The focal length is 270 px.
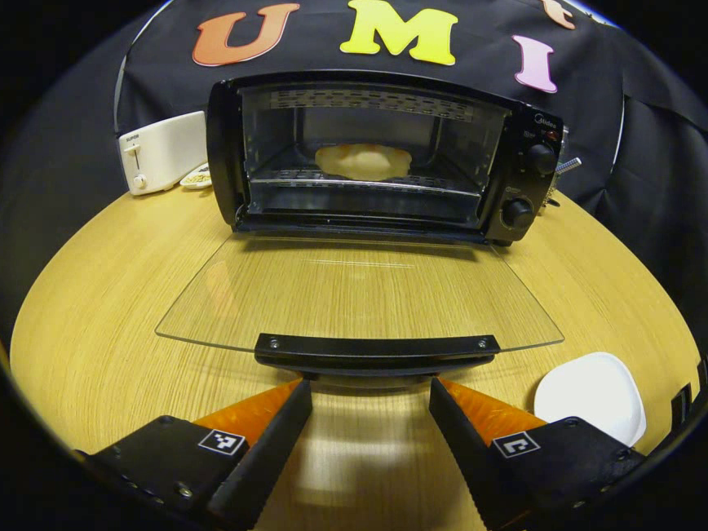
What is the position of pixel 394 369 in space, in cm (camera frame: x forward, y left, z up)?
(13.2, -2.1, -6.5)

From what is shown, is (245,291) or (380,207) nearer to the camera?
(245,291)

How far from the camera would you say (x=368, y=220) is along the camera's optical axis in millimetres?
252

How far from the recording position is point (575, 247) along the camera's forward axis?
284 mm

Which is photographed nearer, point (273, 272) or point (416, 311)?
point (416, 311)

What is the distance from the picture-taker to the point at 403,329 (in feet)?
0.602

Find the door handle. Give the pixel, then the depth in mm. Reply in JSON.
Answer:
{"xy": [375, 351], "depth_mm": 127}

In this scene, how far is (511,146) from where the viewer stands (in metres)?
0.180

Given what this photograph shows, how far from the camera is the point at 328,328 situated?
0.184 meters

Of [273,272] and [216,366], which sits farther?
[273,272]

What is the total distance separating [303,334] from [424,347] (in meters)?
0.090

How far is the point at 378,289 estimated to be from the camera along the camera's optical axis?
21.8 centimetres

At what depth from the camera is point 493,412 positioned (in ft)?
0.287

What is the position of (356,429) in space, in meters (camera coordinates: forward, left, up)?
(0.122, 0.001, -0.107)

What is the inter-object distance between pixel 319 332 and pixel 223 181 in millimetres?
185

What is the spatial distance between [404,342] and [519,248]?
0.776 feet

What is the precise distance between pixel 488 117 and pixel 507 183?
0.077m

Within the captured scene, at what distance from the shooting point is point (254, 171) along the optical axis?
24.5 cm
